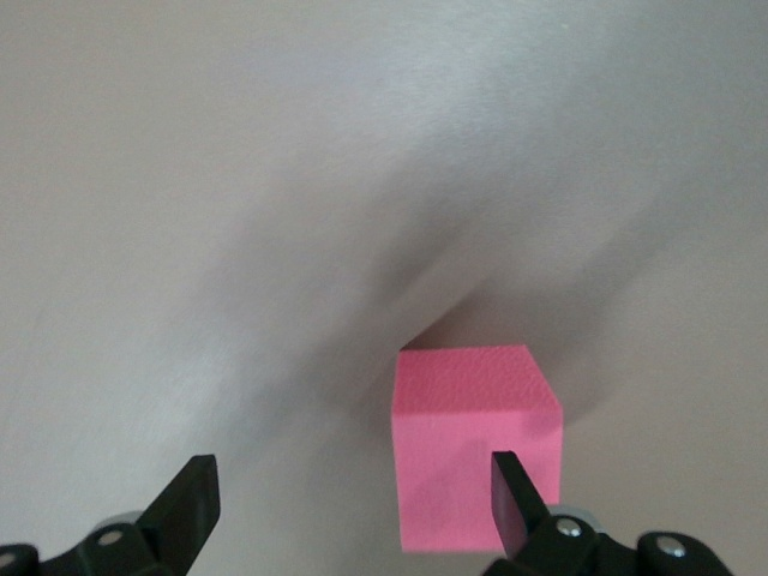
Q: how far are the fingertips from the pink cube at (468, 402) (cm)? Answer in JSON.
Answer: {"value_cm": 4.5}
